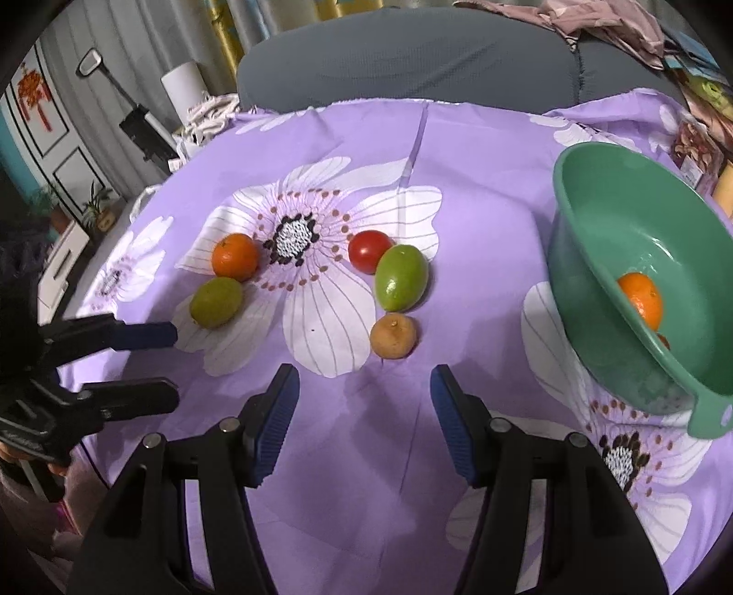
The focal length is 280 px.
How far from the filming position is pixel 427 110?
355 millimetres

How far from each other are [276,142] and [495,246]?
14.63 inches

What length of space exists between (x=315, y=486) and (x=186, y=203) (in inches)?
15.66

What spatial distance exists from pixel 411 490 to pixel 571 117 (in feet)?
1.863

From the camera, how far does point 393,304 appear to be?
164 mm

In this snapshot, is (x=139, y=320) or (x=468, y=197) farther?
(x=139, y=320)

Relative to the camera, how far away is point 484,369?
0.130 m

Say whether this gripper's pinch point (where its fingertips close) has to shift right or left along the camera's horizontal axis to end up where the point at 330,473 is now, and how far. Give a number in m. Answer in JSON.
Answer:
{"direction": "left", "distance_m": 0.021}

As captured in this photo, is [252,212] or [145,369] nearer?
[145,369]

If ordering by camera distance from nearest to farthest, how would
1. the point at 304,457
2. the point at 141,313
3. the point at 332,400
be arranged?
the point at 304,457 → the point at 332,400 → the point at 141,313

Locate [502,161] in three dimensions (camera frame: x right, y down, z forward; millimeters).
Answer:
(144, -148, 251)

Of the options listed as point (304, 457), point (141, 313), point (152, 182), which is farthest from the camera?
point (152, 182)

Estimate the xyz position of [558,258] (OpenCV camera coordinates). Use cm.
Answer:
(10.8, -2.3, 13.3)

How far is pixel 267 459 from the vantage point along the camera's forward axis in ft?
0.231

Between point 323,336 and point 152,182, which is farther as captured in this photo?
point 152,182

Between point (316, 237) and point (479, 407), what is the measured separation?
18.1 cm

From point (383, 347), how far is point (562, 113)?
1.703ft

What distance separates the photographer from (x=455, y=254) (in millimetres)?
180

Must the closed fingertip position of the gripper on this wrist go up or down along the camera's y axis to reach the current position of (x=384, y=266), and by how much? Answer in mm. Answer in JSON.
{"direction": "up", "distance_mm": 57}

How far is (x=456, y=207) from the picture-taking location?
18.8cm

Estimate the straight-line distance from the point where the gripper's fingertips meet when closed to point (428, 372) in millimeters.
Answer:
37

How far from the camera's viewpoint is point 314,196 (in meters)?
0.224

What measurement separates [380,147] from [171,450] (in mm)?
328

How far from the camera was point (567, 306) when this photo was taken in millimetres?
123

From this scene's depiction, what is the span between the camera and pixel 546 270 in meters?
0.141

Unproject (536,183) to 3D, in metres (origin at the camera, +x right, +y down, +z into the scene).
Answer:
(0.161, -0.111, 0.217)

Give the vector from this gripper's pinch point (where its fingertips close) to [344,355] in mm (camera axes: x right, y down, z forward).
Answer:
(-15, -2, 41)
